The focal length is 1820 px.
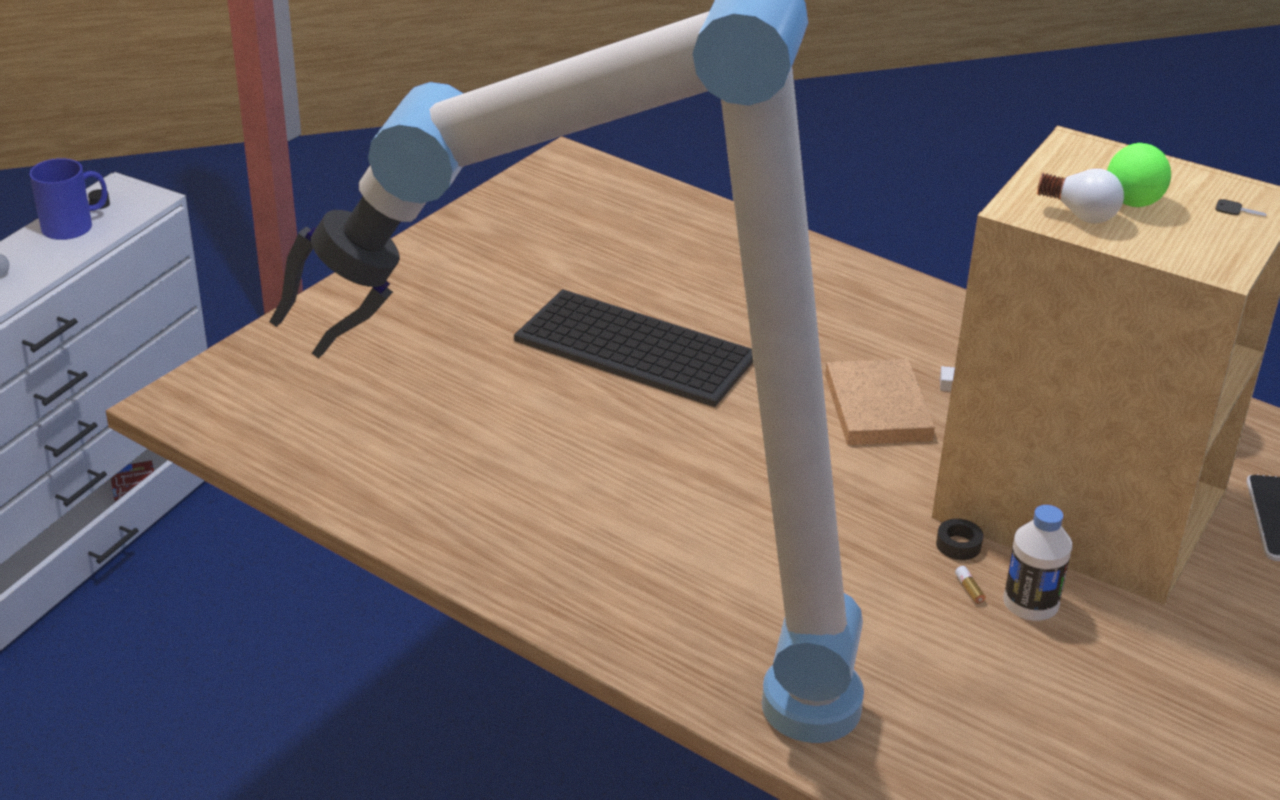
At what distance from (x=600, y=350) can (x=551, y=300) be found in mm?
137

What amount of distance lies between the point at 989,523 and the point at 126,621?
176.3 centimetres

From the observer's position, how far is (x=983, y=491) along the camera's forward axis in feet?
6.895

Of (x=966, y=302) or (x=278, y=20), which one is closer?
(x=966, y=302)

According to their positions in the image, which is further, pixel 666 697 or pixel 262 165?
pixel 262 165

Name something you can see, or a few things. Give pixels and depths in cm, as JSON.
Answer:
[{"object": "bottle", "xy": [1038, 566], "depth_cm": 197.8}, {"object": "battery", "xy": [970, 585], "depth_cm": 204.8}]

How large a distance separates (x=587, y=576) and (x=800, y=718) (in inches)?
13.14

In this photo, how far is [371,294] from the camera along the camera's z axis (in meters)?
1.732

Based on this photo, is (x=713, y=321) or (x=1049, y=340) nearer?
(x=1049, y=340)

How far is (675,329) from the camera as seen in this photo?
2442 millimetres

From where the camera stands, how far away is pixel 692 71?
1.487 m

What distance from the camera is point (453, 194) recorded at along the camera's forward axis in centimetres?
450.4

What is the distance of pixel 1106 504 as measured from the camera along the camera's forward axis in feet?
6.628

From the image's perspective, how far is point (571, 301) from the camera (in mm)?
2494

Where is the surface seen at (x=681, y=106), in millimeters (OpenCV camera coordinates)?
(112, -792, 4911)

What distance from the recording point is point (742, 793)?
9.728 feet

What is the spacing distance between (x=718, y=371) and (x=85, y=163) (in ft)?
8.980

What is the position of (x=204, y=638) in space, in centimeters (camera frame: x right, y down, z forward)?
(-77.2, 42.3, 322.5)
